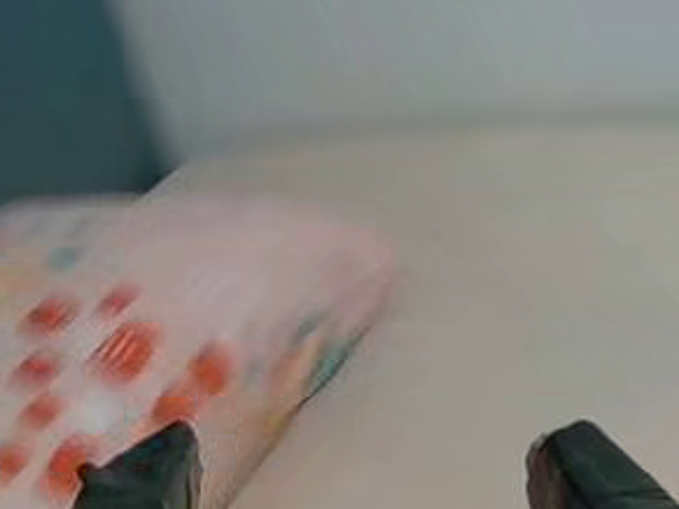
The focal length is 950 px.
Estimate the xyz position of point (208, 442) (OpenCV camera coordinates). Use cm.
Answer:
(-7.8, 11.2, 55.3)

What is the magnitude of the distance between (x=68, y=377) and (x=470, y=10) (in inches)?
22.31

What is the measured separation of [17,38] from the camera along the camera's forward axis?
0.903 meters

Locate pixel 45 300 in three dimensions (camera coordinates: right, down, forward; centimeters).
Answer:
(-18.8, 2.9, 59.6)

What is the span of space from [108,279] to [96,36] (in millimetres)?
478

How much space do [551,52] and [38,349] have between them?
0.583 m

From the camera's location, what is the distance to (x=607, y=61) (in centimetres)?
91.8

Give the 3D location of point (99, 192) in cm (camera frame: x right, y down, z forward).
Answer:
(-25.3, -6.4, 99.5)

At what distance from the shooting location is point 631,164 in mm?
864

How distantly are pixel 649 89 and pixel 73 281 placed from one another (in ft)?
1.896

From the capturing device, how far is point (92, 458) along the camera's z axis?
0.498 metres

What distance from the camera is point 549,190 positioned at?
85.4cm

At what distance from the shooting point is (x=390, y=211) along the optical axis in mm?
874

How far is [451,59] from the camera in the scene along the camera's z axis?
95.9cm

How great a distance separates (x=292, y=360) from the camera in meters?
0.639

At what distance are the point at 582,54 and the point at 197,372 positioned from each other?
534 millimetres

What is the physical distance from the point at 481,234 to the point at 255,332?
10.83 inches

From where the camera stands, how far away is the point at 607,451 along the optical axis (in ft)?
0.323
